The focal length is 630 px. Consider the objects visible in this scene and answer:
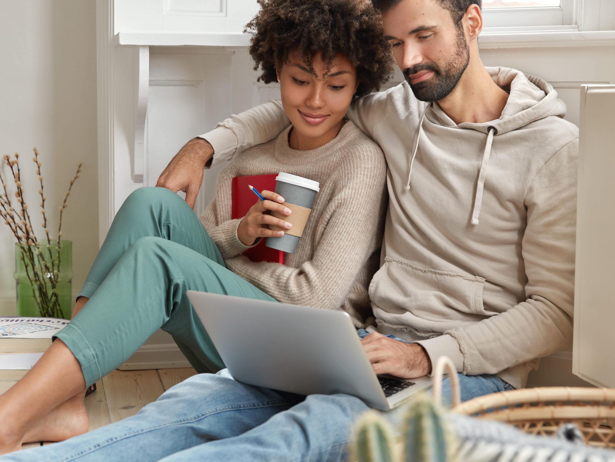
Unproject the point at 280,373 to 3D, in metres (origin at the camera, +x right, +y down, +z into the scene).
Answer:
(-0.05, 0.24, 1.07)

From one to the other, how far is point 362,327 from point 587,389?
0.71 metres

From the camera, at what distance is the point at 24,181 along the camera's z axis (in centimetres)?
226

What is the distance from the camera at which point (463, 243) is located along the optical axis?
1.34 meters

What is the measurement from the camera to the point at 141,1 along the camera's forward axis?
180cm

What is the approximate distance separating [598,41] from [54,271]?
1796 millimetres

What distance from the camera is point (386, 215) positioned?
5.08 ft

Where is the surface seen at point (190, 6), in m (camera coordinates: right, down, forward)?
(-0.34, -0.66, 1.85)

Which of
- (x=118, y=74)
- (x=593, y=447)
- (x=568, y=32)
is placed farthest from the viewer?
(x=118, y=74)

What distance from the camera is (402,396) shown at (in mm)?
1039

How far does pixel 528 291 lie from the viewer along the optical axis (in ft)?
4.07

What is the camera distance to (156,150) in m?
1.93

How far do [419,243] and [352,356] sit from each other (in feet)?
1.78

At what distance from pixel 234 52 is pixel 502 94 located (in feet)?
2.92

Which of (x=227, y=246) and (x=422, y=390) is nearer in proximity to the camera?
(x=422, y=390)

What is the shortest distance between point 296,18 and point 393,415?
2.97 ft

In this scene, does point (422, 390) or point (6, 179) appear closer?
point (422, 390)

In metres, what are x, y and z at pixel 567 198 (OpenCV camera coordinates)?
(0.50, -0.06, 1.21)

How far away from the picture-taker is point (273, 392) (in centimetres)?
116

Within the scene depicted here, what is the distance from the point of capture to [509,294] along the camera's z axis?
1.32 m

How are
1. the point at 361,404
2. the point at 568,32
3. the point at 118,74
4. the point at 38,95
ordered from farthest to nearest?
1. the point at 38,95
2. the point at 118,74
3. the point at 568,32
4. the point at 361,404

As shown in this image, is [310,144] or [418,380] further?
[310,144]

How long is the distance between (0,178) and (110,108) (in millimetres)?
598
